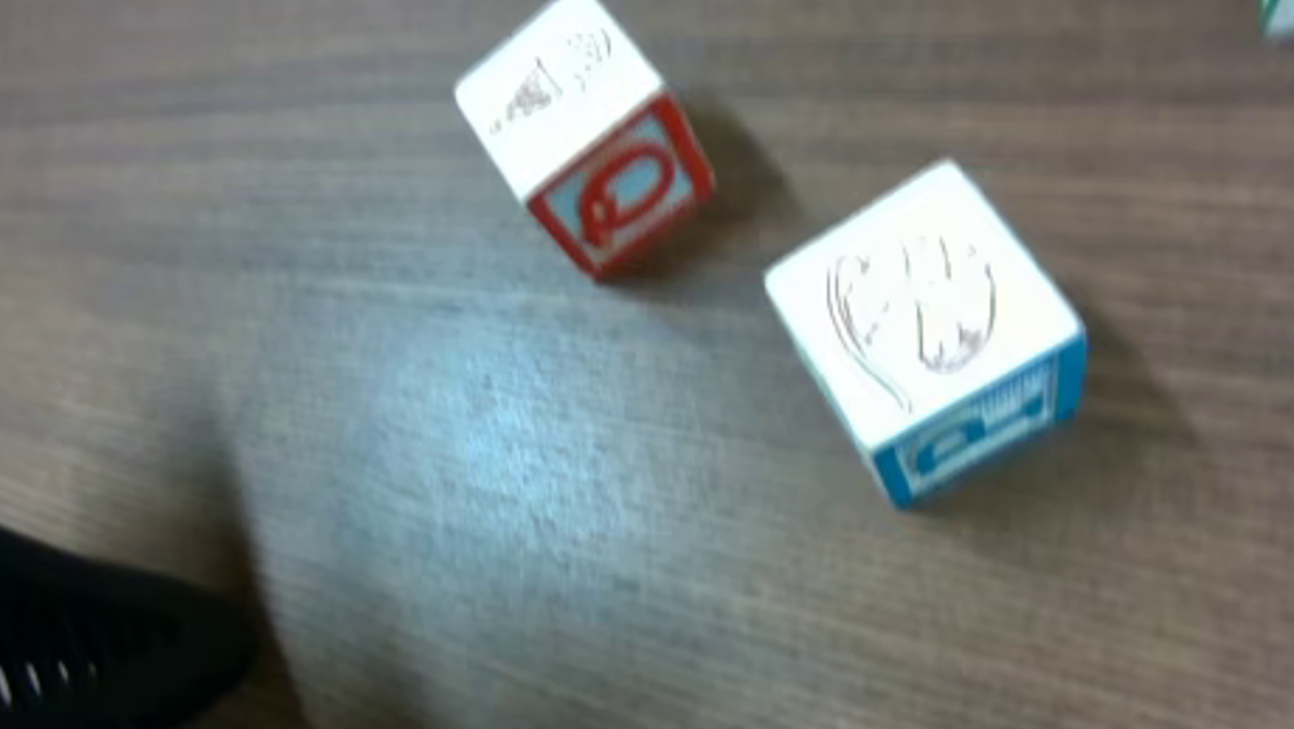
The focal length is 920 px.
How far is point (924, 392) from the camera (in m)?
0.11
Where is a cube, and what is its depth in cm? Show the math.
Position in the image: (566, 105)
Opposite edges: (515, 190), (658, 76)
Size in the image = √((658 − 515)² + (190 − 76)²) = 183 px
True size ≈ 2.8 cm
Distance = focal length × true size ÷ size in the image = 920 × 2.8 ÷ 183 = 14.1 cm
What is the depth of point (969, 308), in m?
0.11
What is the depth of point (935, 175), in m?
0.12
